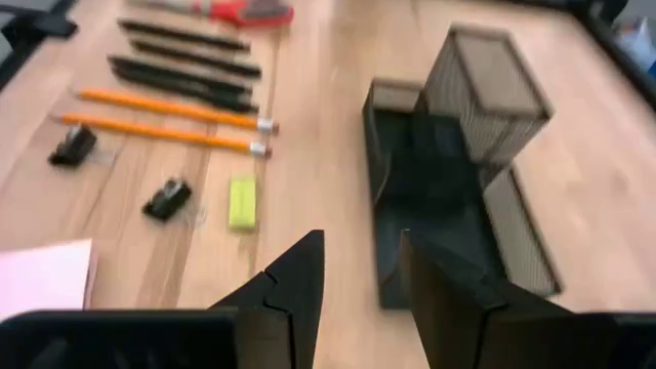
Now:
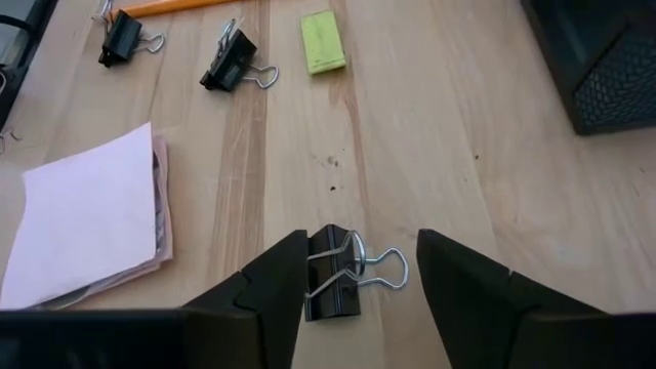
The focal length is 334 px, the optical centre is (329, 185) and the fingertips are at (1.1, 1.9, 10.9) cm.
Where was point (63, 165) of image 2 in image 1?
[5, 258]
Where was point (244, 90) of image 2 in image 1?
[175, 223]
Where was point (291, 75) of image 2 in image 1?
[215, 221]
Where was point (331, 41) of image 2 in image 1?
[249, 207]
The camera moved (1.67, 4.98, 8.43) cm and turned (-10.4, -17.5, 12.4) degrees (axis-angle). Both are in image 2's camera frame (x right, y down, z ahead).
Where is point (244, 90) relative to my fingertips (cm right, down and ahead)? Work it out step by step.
Same point in image 1: (175, 223)
Lens distortion: small
Without the rotation = (175, 223) rotated by (10.4, 17.5, -12.4) degrees = (291, 180)
Parallax in y = 180 - 90 = 90 px
Pixels from centre = 180 - 185 = -5 px
Depth = (focal length × move down - pixels from centre × move ahead) / parallax = (334 × 4.98 - (-5) × 8.43) / 90 = (1663.32 - (-42.15)) / 90 = 1705.47 / 90 = 18.9 cm
Right of the camera = (x - centre x) × depth / focal length = (244 - 329) × 18.9 / 334 = -4.8 cm
Down from the camera = (y - centre y) × depth / focal length = (90 - 185) × 18.9 / 334 = -5.4 cm
Offset = (right, down, depth) - fingertips = (-4.8, -5.4, 18.9) - (1.1, 1.9, 10.9) = (-5.9, -7.3, 8.0) cm
Between the fingers? no
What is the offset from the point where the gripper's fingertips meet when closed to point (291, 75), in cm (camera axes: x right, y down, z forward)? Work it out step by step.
Same point in image 1: (215, 221)
Lens distortion: small
Without the rotation = (215, 221) rotated by (10.4, 17.5, -12.4) degrees = (324, 171)
Parallax in y = 171 - 75 = 96 px
Pixels from centre = 171 - 185 = -14 px
Depth = (focal length × move down - pixels from centre × move ahead) / parallax = (334 × 4.98 - (-14) × 8.43) / 96 = (1663.32 - (-118.02)) / 96 = 1781.34 / 96 = 18.6 cm
Right of the camera = (x - centre x) × depth / focal length = (291 - 329) × 18.6 / 334 = -2.1 cm
Down from the camera = (y - centre y) × depth / focal length = (75 - 185) × 18.6 / 334 = -6.1 cm
Offset = (right, down, depth) - fingertips = (-2.1, -6.1, 18.6) - (1.1, 1.9, 10.9) = (-3.2, -8.0, 7.7) cm
Between the fingers? no
